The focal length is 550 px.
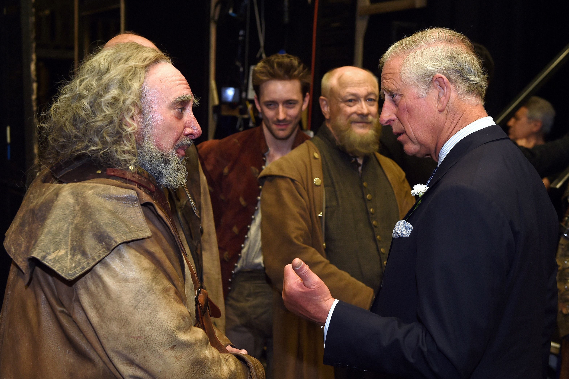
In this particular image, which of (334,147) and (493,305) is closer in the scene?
(493,305)

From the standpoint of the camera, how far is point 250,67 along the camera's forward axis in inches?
171

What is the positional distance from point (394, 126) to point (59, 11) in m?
3.96

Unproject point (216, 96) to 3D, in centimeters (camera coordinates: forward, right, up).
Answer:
(458, -56, 77)

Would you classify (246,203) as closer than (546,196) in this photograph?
No

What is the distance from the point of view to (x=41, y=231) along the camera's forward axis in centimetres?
135

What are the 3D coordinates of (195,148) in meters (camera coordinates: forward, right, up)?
(2.58, -0.41, 0.19)

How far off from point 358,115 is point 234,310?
1203 millimetres

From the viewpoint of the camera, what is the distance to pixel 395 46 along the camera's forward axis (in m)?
1.60

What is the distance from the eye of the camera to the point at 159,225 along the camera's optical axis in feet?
4.93

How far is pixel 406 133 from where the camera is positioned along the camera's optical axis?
5.26 feet

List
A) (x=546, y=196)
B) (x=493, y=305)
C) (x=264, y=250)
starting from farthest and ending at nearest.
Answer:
(x=264, y=250) → (x=546, y=196) → (x=493, y=305)

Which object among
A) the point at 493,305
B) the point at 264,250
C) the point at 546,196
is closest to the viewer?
the point at 493,305

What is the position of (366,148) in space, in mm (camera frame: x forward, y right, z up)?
(2681, 396, 199)

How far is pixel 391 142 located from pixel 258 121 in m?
1.32

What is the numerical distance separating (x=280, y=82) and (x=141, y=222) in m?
1.81

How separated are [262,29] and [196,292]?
302 centimetres

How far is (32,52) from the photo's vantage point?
4.30 m

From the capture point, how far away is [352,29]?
13.0 feet

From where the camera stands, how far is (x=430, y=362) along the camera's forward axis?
125 centimetres

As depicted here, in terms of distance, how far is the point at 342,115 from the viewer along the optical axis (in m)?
2.72

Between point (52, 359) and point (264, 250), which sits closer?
point (52, 359)

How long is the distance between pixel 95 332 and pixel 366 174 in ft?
5.55
